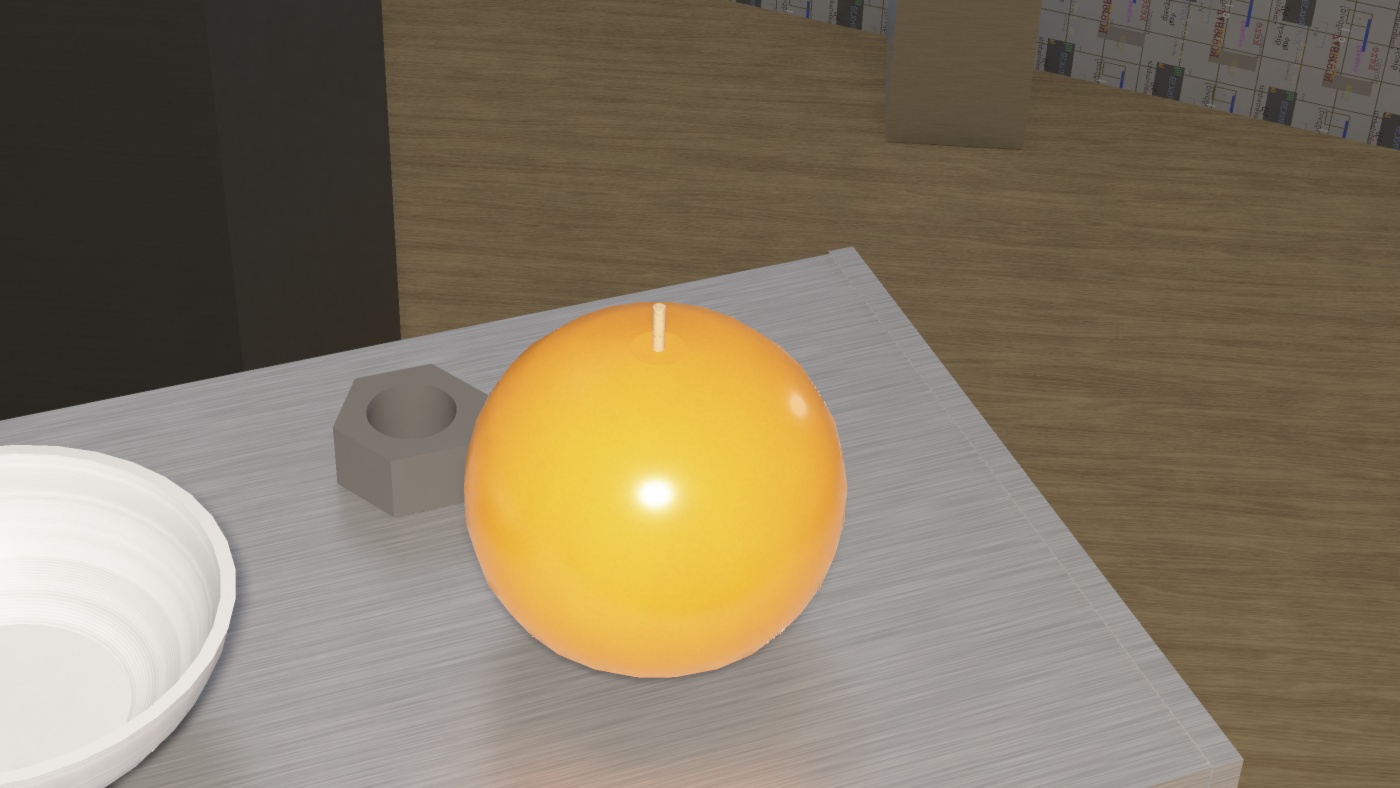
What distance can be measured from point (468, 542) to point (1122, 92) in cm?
298.2

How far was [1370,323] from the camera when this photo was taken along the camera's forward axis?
3.004 meters

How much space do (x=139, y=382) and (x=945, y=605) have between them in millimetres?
1218

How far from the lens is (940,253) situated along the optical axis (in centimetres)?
309.8

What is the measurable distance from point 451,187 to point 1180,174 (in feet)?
3.181

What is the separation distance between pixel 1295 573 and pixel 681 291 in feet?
6.947

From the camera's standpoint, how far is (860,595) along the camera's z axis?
541mm

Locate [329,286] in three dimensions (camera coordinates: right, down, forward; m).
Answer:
(-0.297, -0.086, 1.956)

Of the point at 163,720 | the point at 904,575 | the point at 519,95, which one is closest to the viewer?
the point at 163,720

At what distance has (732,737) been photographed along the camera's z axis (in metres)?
0.506

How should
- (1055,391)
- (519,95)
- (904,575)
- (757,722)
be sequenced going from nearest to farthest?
(757,722)
(904,575)
(1055,391)
(519,95)

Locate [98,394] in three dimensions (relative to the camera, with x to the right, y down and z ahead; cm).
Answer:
(-41.5, 0.0, 168.3)

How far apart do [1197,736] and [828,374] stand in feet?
0.466

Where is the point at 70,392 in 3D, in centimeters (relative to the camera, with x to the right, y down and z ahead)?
(-43.4, -0.1, 168.3)

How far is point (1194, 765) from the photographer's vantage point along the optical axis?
50.3 centimetres

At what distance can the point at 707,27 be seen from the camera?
353.9 centimetres

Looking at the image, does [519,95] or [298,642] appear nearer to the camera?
[298,642]

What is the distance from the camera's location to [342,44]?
1.948 m

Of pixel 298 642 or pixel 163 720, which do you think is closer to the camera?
pixel 163 720

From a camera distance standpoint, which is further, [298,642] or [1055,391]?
[1055,391]

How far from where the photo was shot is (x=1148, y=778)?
500mm

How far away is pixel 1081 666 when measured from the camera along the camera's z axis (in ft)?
1.723

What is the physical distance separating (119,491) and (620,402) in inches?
4.59
